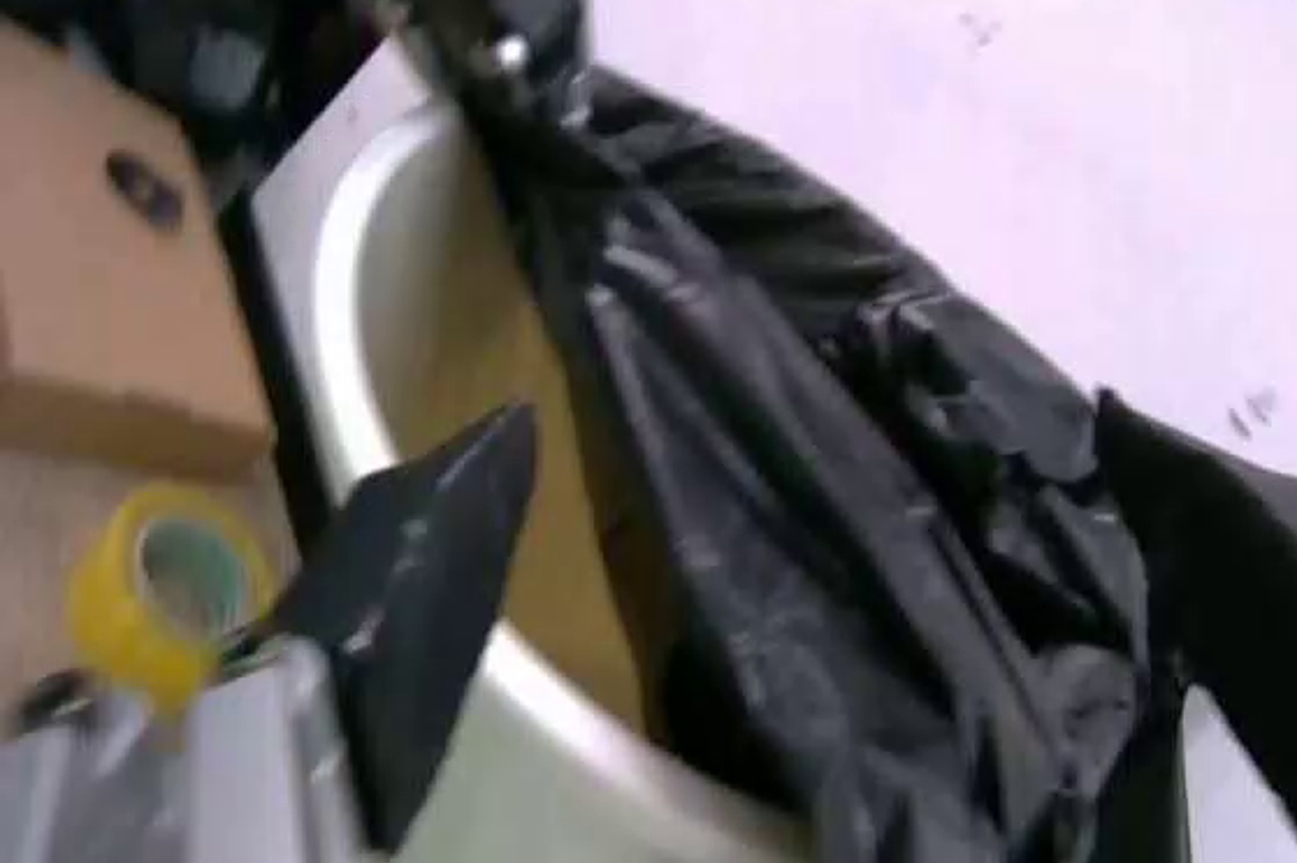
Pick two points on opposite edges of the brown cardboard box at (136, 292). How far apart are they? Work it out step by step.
Actual span ≈ 29.4 cm
Endpoints: (136, 100), (136, 465)
Span in pixels = 465 − 100 = 365 px
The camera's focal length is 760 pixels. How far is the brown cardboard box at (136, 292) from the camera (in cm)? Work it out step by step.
Distance from the camera = focal length × actual span ÷ span in pixels = 760 × 29.4 ÷ 365 = 61.2 cm
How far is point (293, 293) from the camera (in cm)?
76.1
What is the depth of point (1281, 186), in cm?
48.1
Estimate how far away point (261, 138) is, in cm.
80.5
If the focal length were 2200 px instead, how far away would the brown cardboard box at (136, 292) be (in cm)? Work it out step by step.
Distance from the camera = focal length × actual span ÷ span in pixels = 2200 × 29.4 ÷ 365 = 177.2 cm
